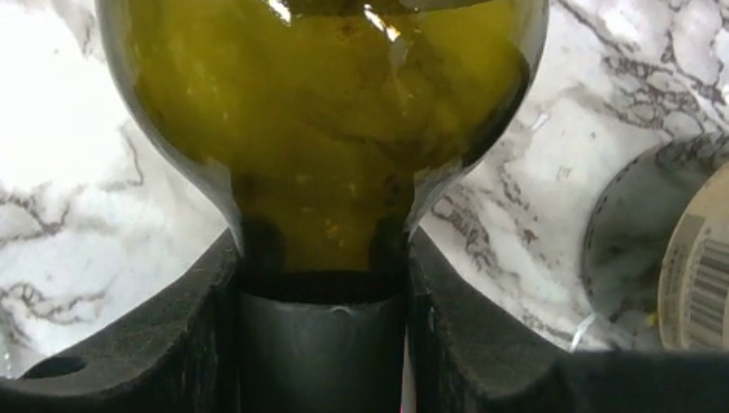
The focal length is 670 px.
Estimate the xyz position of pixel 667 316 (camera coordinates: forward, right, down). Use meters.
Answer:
(0.150, 0.066, 0.024)

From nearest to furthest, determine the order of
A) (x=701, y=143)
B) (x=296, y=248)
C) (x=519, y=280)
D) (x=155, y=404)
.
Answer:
(x=155, y=404), (x=296, y=248), (x=701, y=143), (x=519, y=280)

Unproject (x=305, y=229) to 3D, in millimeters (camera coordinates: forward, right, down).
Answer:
(103, -9, 3)

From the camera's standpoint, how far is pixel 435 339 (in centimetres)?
8.8

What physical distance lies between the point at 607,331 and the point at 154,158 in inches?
5.76

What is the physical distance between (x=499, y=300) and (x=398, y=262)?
102mm

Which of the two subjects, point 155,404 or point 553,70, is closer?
point 155,404

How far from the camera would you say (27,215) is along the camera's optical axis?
0.645ft

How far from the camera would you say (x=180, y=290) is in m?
0.104

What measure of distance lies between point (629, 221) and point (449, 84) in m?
0.104

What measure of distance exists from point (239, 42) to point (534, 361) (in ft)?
0.175

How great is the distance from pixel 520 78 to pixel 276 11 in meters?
0.039

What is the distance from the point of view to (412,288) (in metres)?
0.113

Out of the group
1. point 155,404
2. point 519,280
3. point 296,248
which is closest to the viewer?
point 155,404

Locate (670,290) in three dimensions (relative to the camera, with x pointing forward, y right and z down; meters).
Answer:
(0.149, 0.067, 0.018)

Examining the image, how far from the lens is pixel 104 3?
0.328ft

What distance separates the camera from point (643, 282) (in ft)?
0.534

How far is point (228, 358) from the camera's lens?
0.112 metres

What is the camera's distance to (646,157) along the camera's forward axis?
0.197 metres

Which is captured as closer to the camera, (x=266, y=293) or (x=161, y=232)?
(x=266, y=293)

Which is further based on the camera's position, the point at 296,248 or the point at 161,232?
the point at 161,232

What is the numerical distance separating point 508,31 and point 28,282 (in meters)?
0.166

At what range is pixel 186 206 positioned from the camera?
198mm
